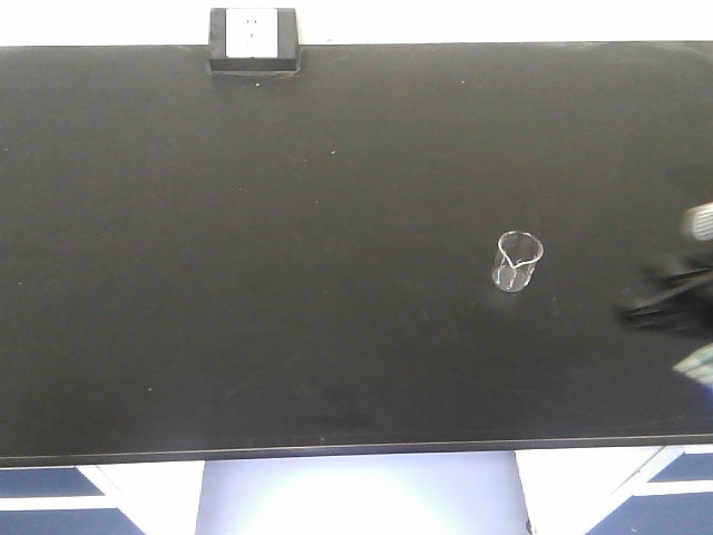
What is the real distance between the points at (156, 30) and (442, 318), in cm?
76.6
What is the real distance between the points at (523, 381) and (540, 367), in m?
0.028
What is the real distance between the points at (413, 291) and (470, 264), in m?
0.080
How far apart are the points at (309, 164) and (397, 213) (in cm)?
15.6
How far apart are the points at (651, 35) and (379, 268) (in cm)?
75.6
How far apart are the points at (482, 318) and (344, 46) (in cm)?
62.7
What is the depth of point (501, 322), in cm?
61.8
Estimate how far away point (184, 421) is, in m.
0.541
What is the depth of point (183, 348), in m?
0.591
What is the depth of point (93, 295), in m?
0.641
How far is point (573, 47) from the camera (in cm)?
102.0
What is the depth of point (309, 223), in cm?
71.6
